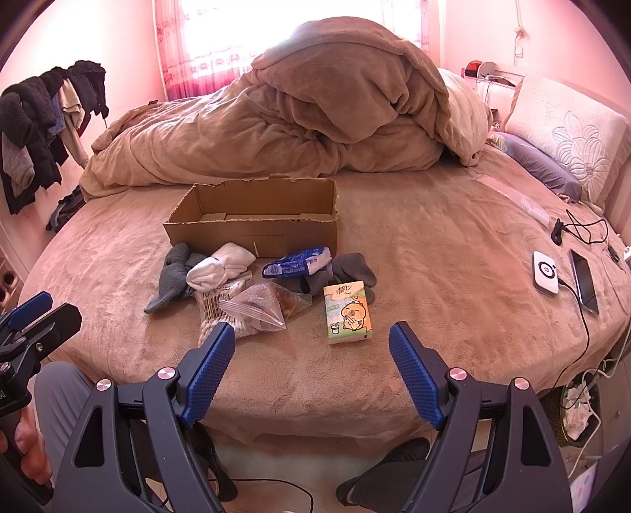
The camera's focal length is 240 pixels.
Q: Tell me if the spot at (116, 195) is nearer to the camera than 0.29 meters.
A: No.
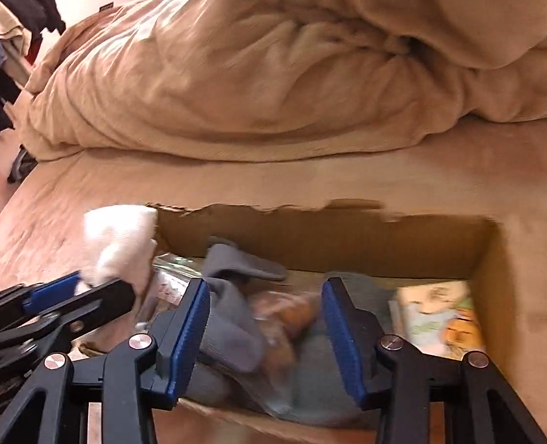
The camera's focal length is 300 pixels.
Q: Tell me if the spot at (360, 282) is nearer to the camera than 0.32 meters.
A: Yes.
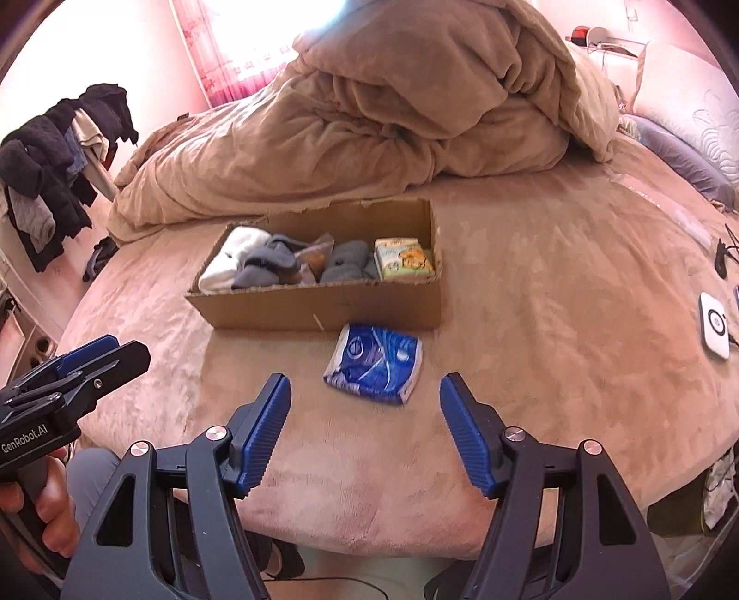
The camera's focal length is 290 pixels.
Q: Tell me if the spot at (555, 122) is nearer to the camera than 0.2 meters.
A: No.
